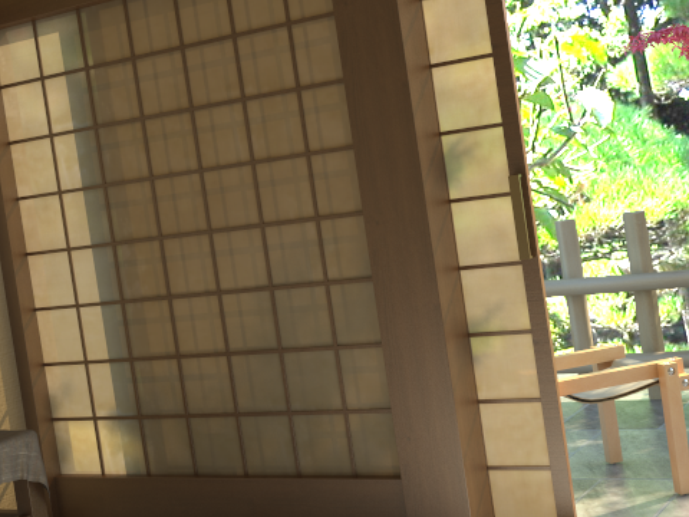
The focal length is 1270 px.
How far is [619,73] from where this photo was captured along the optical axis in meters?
10.2

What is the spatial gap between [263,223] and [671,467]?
84.7 inches

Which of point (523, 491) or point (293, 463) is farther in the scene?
point (293, 463)

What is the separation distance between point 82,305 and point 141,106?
93 centimetres

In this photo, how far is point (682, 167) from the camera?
10199 mm

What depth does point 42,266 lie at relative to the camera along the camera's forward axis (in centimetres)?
560

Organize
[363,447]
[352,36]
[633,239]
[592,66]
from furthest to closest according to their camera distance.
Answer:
[592,66]
[633,239]
[363,447]
[352,36]

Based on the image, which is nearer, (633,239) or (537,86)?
(633,239)

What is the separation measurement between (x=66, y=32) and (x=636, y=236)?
3342 mm

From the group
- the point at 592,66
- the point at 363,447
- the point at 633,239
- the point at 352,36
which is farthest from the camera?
the point at 592,66

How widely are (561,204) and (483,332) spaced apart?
5.91m

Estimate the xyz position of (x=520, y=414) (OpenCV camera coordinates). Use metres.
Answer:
(0.64, 0.57, 4.68)

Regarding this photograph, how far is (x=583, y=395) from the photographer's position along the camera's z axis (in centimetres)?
535

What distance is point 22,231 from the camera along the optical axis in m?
5.62

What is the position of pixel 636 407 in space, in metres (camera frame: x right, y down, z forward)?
(1.57, 0.80, 6.95)

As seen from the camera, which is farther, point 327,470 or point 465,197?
point 327,470

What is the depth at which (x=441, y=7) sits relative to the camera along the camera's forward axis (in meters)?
4.61

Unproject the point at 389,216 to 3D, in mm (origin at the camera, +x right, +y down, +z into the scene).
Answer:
(162, -153, 4604)

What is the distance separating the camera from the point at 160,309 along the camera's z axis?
5299 millimetres

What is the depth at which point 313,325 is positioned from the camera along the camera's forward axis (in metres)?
4.94

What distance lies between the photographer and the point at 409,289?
181 inches

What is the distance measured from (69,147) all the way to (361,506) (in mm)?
1965

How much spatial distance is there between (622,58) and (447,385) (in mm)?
6276
